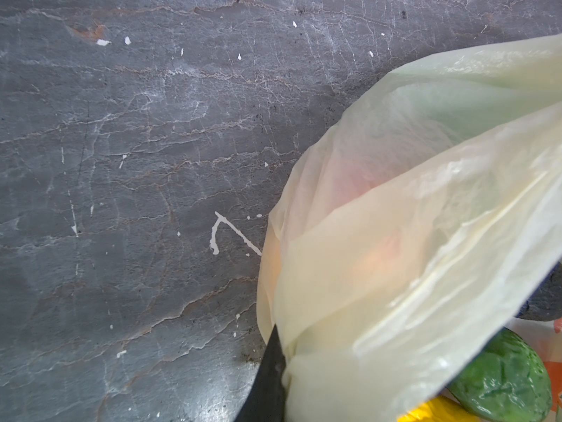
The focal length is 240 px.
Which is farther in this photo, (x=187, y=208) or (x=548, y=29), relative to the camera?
(x=548, y=29)

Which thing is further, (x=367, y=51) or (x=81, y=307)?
(x=367, y=51)

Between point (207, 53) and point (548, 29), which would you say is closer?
point (207, 53)

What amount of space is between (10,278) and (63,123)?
0.084 meters

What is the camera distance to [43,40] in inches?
5.88

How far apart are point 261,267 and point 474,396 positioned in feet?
0.457

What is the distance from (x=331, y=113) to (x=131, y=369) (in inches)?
8.05

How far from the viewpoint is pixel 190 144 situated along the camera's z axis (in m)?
0.160

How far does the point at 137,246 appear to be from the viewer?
5.73 inches

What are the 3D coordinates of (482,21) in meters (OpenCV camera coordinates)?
(0.229, -0.201, 0.251)

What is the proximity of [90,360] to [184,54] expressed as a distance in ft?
0.606

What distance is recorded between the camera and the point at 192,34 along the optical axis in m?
0.171

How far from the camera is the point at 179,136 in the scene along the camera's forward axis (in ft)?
0.523

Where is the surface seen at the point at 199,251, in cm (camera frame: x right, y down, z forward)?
(-5.1, 2.4, 15.3)

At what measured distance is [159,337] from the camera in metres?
0.142

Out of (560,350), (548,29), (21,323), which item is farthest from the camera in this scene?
(548,29)

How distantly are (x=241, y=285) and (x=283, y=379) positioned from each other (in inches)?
3.65

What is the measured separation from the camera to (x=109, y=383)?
134 millimetres

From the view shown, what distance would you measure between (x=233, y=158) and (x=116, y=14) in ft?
0.394

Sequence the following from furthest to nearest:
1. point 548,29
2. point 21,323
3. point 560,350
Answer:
point 548,29, point 560,350, point 21,323

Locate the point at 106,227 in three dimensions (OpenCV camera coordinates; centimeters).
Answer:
(-10.2, 0.8, 14.3)

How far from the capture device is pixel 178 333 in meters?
0.144

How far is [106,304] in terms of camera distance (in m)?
0.138
